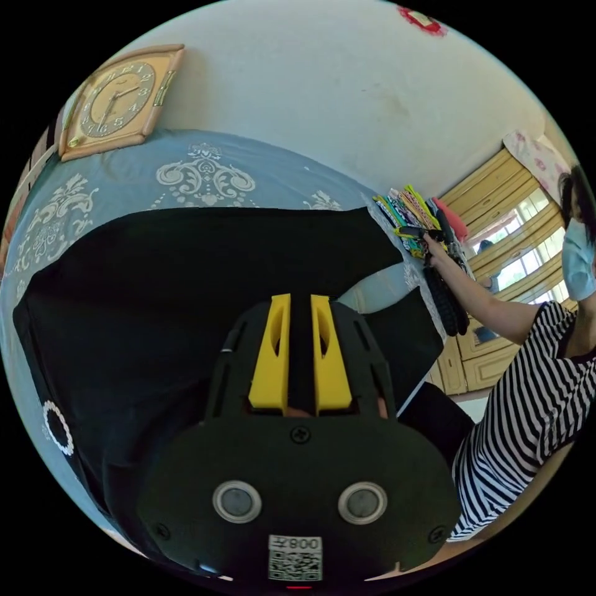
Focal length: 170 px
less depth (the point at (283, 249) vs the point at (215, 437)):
The point at (215, 437).
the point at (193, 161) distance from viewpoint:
33.9 cm.
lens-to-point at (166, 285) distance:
23.0 cm.
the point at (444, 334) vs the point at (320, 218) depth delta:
22.4 cm.
